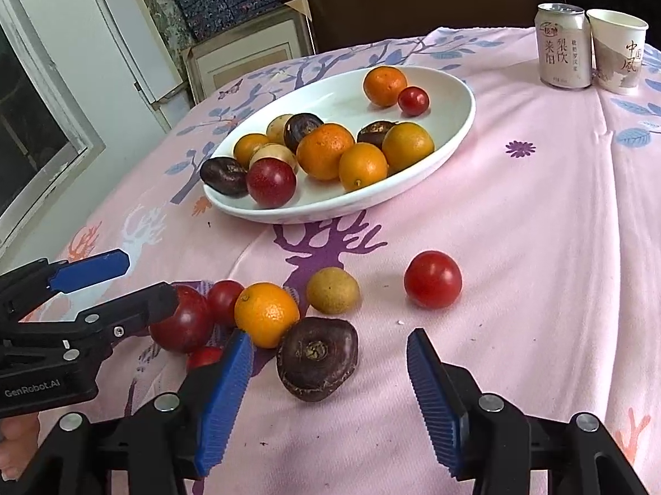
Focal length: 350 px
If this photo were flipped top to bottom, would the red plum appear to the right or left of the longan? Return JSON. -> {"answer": "left"}
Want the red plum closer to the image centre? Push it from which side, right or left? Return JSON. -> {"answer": "left"}
